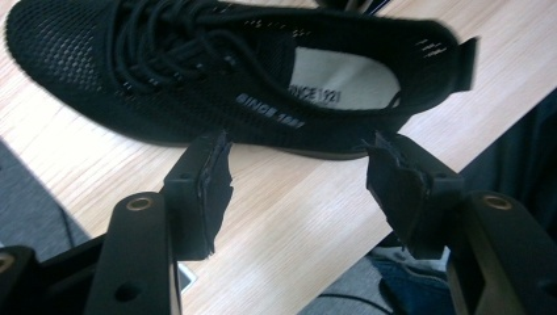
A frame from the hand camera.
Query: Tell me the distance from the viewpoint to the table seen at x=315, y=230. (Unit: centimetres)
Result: 23.9
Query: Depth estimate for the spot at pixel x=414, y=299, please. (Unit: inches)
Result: 15.0
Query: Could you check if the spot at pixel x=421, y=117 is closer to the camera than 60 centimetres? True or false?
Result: true
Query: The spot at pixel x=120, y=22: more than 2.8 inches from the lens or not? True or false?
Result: true
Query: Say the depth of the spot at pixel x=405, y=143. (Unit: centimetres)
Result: 9.8
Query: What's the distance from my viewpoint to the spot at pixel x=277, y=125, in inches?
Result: 7.7
